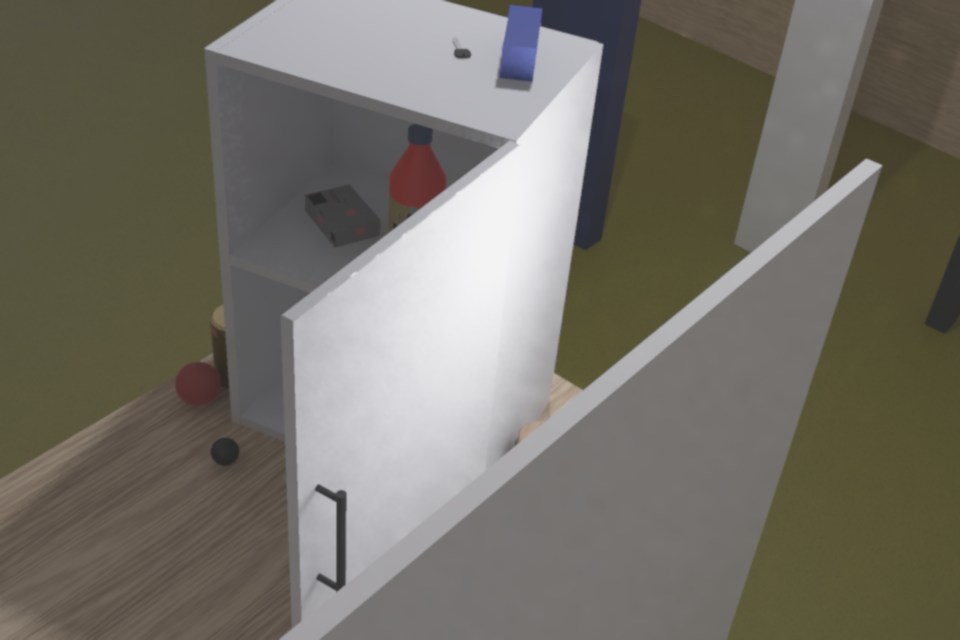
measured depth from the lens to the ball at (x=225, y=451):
1.69 m
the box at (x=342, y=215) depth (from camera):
1.63 m
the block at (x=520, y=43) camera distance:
1.39 m
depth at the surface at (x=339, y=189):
1.68 m
